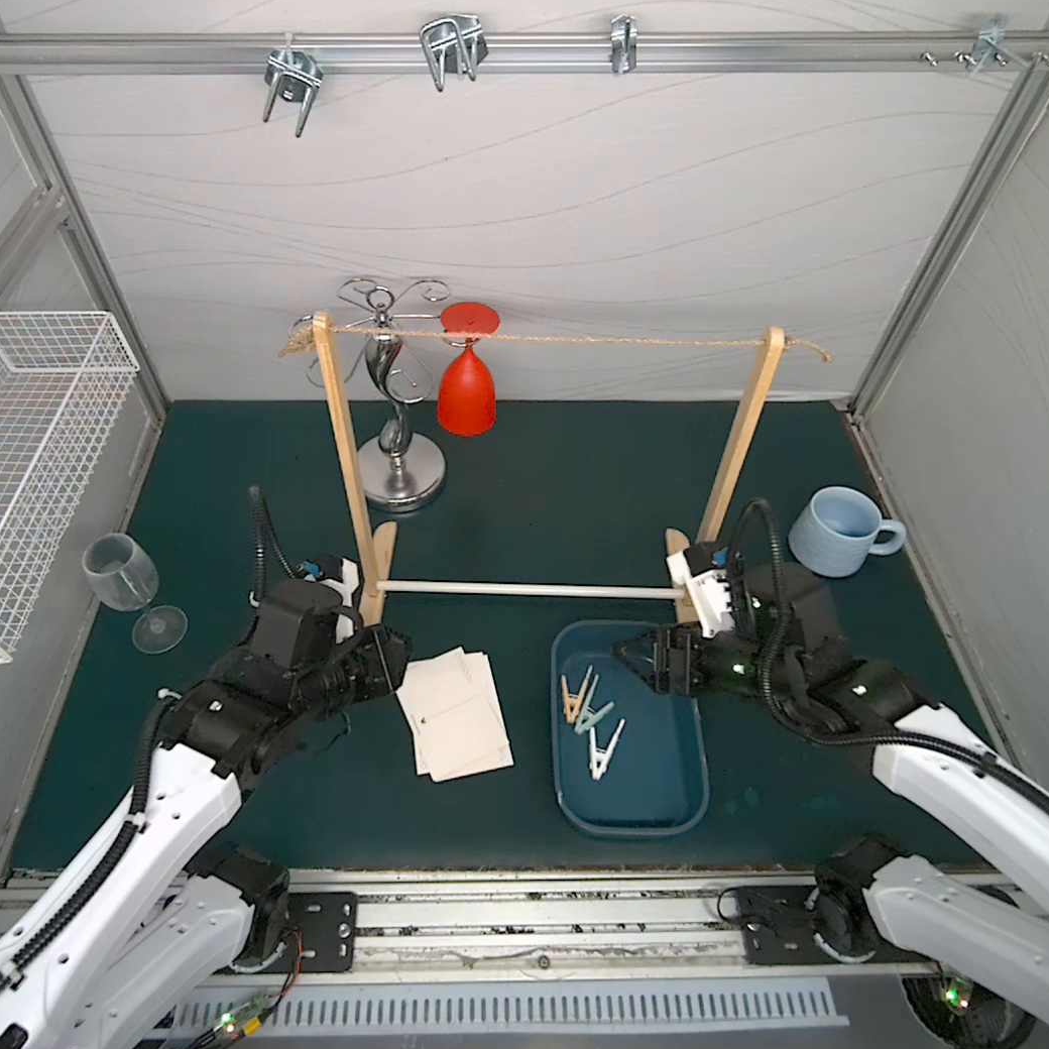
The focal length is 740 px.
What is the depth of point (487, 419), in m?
1.034
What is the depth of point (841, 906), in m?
0.661
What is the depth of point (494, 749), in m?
0.874
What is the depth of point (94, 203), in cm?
97.9
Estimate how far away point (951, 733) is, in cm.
53.7
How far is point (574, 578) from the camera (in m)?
1.014
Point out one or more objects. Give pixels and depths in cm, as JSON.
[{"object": "right metal bracket", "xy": [991, 49], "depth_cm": 79.3}, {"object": "clear glass cup", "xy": [123, 577], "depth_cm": 88.2}, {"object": "small metal bracket", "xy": [622, 50], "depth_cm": 80.0}, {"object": "aluminium cross bar", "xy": [448, 44], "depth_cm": 78.5}]
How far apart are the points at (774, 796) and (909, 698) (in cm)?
32.7
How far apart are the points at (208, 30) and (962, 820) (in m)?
1.018
